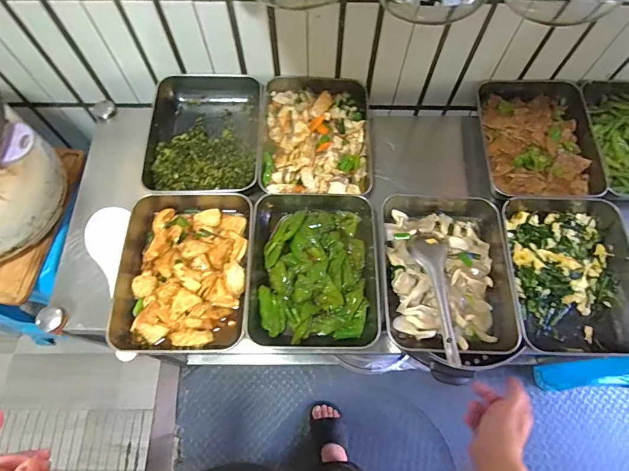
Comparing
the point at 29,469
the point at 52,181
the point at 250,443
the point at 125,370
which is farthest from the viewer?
the point at 250,443

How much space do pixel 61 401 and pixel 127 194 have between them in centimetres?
74.9

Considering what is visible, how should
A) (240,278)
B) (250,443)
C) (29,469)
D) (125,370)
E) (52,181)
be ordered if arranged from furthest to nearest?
(250,443), (125,370), (52,181), (240,278), (29,469)

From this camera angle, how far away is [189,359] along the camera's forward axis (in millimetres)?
1215

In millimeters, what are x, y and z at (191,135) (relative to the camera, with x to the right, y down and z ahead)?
(-232, -187, 737)

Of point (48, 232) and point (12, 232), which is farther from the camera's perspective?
point (48, 232)

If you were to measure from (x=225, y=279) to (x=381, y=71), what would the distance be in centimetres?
43.1

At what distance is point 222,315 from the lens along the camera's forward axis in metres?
0.60

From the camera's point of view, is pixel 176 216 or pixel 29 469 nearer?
pixel 29 469

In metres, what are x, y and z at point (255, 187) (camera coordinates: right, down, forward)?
(-0.102, -0.084, 0.679)

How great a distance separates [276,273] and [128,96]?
20.51 inches

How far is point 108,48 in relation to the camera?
0.72 metres

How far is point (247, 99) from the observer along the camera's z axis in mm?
776

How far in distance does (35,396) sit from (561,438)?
60.10 inches

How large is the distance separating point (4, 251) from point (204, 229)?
35.9 centimetres

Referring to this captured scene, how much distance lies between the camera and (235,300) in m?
0.61

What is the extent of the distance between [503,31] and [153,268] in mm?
692

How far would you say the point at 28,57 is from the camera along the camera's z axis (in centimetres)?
74.1

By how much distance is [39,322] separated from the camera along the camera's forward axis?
59.8 centimetres

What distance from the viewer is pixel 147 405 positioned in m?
1.06

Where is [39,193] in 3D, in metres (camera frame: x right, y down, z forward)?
(-0.478, -0.074, 0.684)

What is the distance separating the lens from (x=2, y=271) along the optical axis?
71.5 centimetres

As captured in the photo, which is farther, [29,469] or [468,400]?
[468,400]
